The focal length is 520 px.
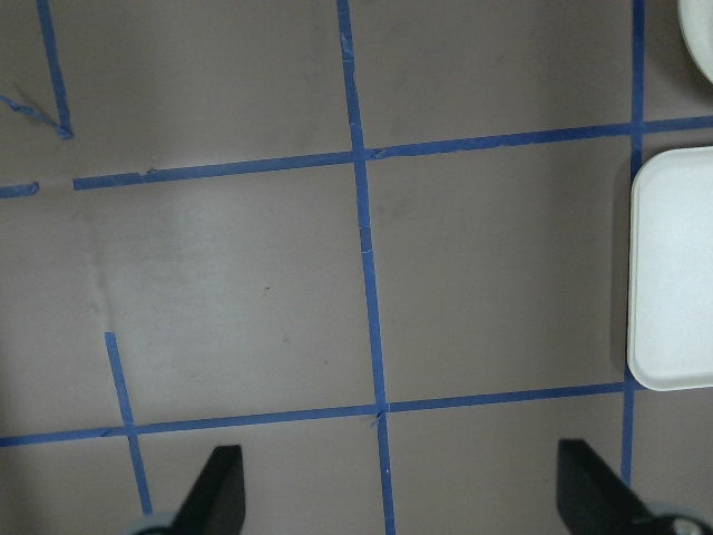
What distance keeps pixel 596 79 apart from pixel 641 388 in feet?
0.95

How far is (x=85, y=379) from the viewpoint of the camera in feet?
1.62

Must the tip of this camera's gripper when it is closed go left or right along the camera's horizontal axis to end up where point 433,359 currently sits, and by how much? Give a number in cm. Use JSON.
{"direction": "right", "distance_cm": 5.9}

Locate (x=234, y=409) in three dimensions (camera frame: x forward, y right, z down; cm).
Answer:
(50.1, -12.0, 13.7)

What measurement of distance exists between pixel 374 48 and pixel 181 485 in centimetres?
45.3

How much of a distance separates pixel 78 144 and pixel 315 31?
0.22m

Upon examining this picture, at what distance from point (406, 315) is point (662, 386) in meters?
0.25

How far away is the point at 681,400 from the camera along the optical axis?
498 mm

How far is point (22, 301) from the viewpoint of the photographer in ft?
1.56

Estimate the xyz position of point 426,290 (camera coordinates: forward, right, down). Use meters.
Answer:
(0.473, 0.061, 0.021)

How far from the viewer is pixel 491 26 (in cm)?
42.2

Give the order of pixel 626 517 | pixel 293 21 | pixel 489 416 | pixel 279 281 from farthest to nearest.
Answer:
1. pixel 489 416
2. pixel 279 281
3. pixel 293 21
4. pixel 626 517

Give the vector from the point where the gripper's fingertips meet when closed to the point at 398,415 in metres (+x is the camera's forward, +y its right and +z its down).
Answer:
(0.342, 0.026, 0.085)

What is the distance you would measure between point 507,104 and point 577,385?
27.0cm

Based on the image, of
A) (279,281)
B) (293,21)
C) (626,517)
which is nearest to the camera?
(626,517)

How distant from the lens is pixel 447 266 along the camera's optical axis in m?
0.47

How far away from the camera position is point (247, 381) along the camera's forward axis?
0.49m

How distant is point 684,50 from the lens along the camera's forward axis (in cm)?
42.6

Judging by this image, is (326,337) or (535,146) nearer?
(535,146)

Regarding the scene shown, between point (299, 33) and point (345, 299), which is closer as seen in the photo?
point (299, 33)

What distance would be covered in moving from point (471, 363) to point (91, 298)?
357 mm

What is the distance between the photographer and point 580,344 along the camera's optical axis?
0.48 metres

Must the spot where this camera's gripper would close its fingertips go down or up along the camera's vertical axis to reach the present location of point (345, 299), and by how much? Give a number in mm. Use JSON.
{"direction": "up", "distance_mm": 29}

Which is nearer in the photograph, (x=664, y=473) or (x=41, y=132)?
(x=41, y=132)

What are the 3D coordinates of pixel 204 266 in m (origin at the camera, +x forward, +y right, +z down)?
(0.468, -0.139, -0.001)

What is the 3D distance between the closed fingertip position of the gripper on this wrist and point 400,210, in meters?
0.32

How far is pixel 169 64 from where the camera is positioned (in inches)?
16.91
